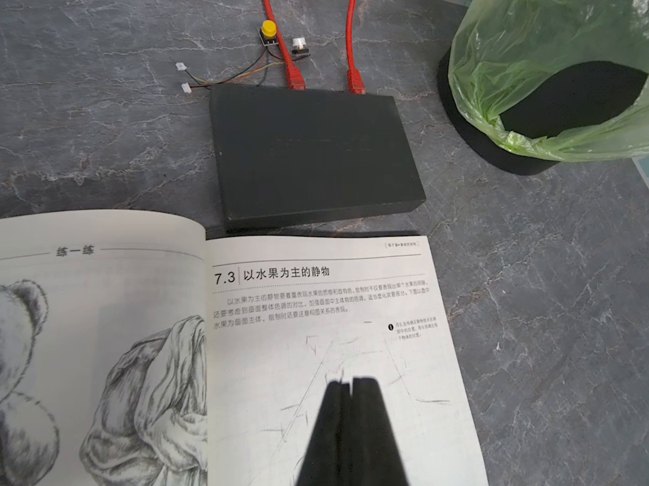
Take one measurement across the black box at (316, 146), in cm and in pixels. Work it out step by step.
True size ~ 10.4 cm
Edge pixels: (311, 90), (324, 221)
Size in the image = sqrt((324 - 311)**2 + (221 - 90)**2) = 132 px
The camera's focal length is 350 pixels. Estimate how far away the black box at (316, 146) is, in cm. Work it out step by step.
Distance from the camera = focal length * true size / size in the image = 350 * 10.4 / 132 = 27.6 cm
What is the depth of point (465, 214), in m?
0.343
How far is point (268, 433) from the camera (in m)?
0.195
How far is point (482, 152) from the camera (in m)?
0.379
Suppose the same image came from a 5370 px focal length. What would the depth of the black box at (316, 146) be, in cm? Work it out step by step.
Distance from the camera = focal length * true size / size in the image = 5370 * 10.4 / 132 = 423.1 cm
